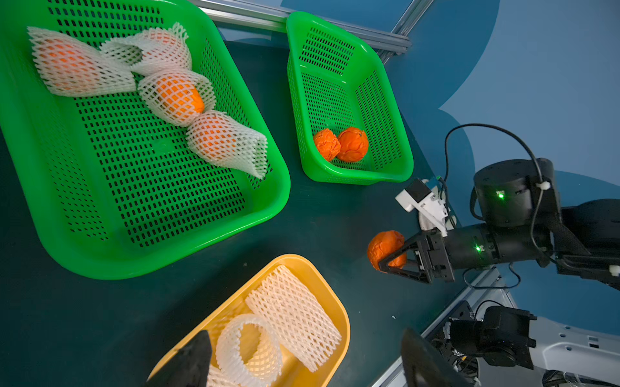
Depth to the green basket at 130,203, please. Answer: 303 millimetres
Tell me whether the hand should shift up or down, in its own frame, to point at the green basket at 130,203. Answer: down
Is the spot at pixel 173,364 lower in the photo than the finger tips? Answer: yes
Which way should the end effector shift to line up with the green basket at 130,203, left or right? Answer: left
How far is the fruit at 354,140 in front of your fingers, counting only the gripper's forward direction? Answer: 405 millimetres
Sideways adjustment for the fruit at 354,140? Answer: right 101 millimetres
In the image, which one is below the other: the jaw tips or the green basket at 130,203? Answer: the jaw tips
